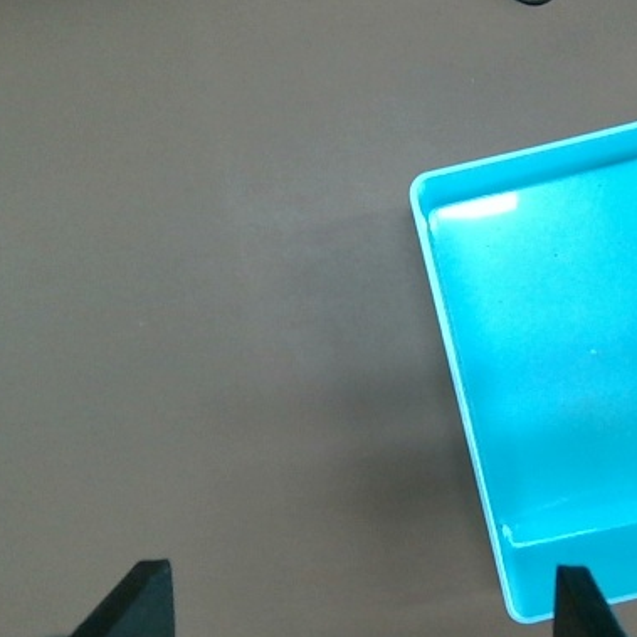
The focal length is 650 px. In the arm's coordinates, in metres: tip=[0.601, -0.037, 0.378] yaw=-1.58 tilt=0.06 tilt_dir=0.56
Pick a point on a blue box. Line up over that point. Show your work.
Blue box: pixel (615, 274)
Going straight down, the gripper lands at: (410, 387)
Gap right in the image ≈ 0.168 m
Gap up in the image ≈ 0.092 m
Image right, in the arm's axes = (cos(yaw), sin(yaw)) = (cos(-1.58), sin(-1.58)) = (-0.009, -1.000)
Image up, in the arm's axes = (-sin(yaw), cos(yaw)) = (1.000, -0.009)
Move = gap right * image right + gap up * image up = 0.168 * (-0.009, -1.000) + 0.092 * (1.000, -0.009) = (0.090, -0.169) m
Goal = tip + move = (0.601, -0.037) + (0.090, -0.169) = (0.691, -0.206) m
Length of the move = sqrt(0.090^2 + (-0.169)^2) = 0.191 m
Lined up already (within 0.02 m)? 0.191 >= 0.02, so no
